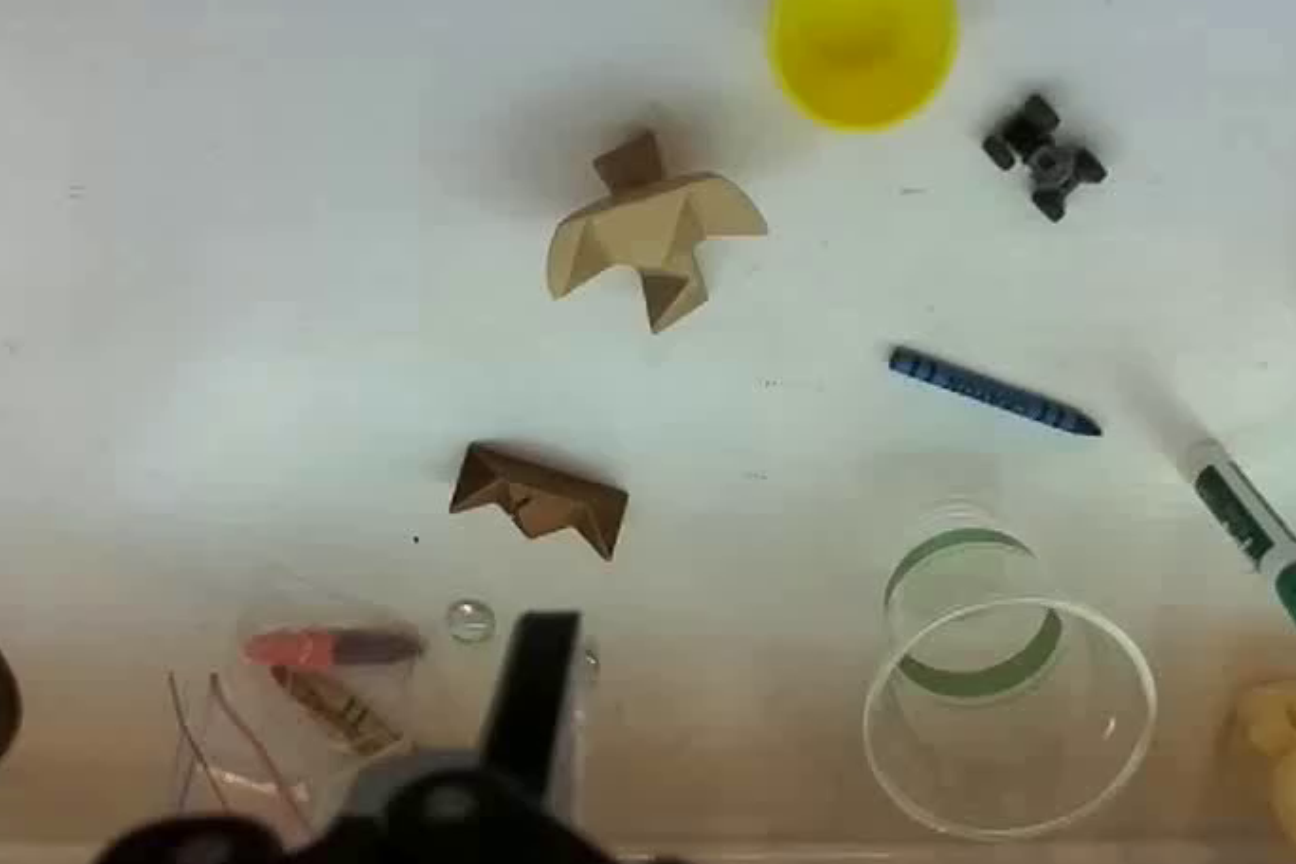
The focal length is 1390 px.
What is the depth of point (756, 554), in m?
0.545
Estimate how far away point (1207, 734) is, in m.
0.582
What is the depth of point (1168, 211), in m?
0.486
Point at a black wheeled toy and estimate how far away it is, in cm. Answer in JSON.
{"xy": [1048, 158], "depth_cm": 47.1}
